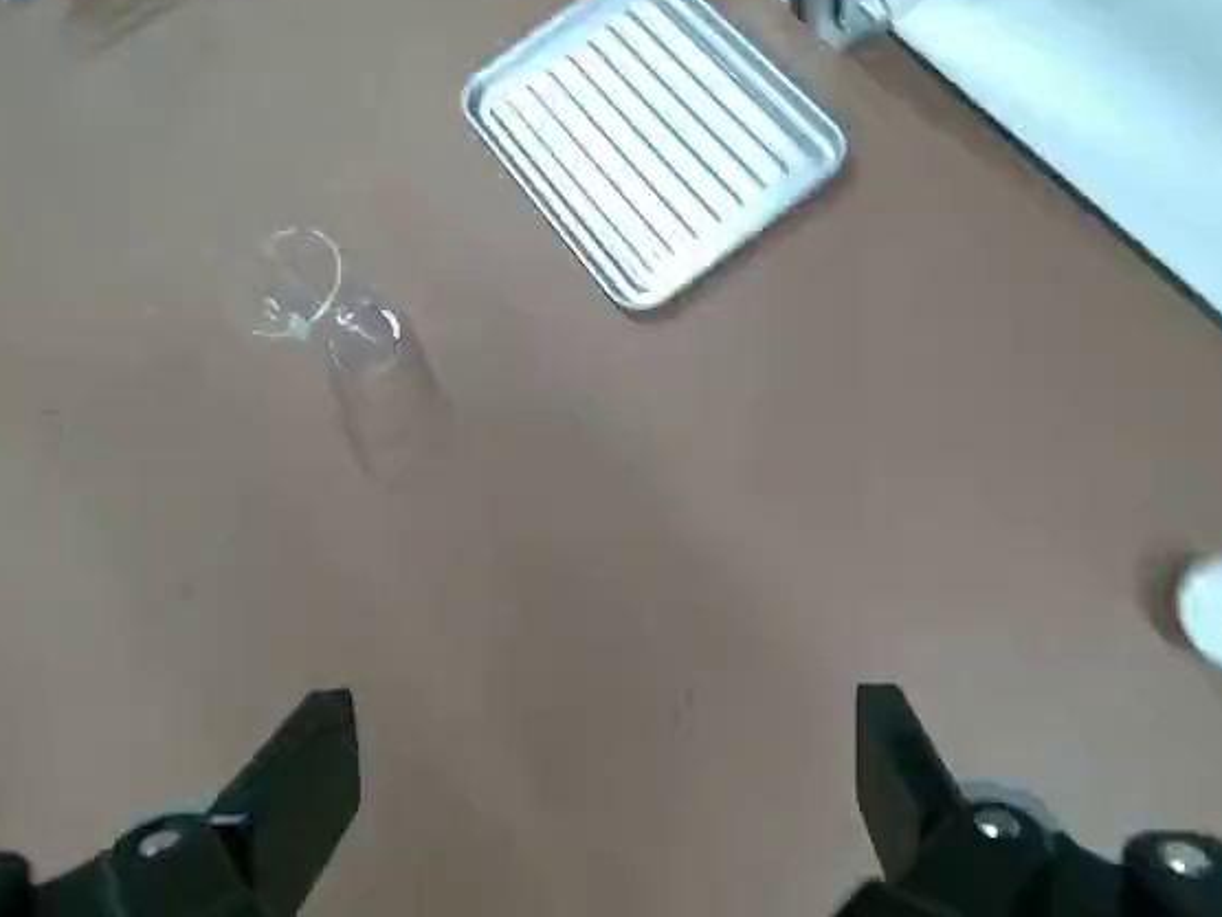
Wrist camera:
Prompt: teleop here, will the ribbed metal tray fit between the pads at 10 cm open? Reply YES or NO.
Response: NO

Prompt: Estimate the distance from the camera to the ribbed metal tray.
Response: 63.4 cm

